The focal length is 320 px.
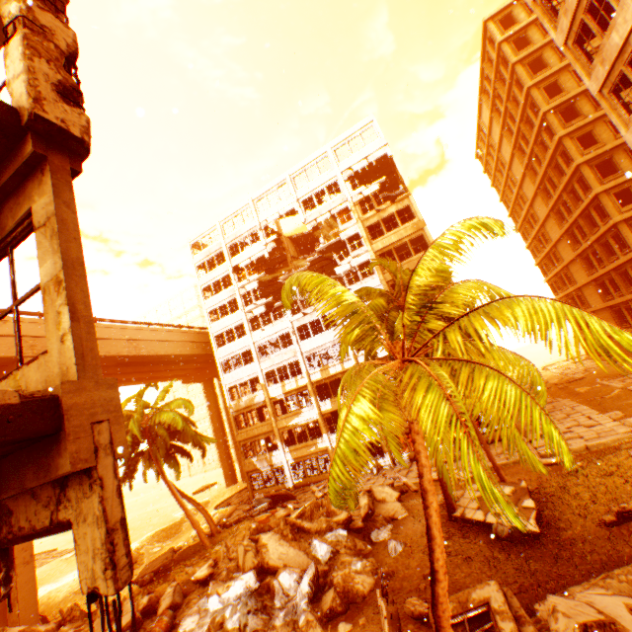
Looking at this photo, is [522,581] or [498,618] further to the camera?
[522,581]

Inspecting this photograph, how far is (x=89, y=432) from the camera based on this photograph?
2.52 meters

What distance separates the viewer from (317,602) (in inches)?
424

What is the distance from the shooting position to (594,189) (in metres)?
26.9

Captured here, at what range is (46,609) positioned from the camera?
74.4ft

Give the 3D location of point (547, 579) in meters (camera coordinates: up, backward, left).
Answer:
(-7.59, -9.11, -6.68)

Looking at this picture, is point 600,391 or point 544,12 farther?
point 600,391

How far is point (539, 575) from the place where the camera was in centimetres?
972

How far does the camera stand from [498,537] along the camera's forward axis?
11969 mm

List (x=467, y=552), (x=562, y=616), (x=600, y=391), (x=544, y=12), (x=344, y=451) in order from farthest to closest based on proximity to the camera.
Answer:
1. (x=600, y=391)
2. (x=544, y=12)
3. (x=467, y=552)
4. (x=562, y=616)
5. (x=344, y=451)

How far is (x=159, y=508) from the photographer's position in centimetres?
4541

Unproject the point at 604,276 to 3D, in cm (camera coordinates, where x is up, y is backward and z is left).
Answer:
(400, -3164, -2892)

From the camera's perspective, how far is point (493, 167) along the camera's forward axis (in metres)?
47.7

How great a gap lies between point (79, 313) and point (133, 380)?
42.8 m

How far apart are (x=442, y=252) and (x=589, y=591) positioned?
932 cm

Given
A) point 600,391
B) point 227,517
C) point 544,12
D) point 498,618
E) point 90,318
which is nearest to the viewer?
point 90,318

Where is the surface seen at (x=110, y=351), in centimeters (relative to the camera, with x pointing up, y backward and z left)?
(-311, -2800, 1824)

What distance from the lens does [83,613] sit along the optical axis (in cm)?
1272

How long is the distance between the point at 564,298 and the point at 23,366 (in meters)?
55.8

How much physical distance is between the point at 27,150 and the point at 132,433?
24538mm

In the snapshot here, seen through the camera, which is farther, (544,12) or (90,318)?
(544,12)

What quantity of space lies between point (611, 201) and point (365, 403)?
33926mm

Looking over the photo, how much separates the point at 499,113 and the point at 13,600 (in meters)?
64.2
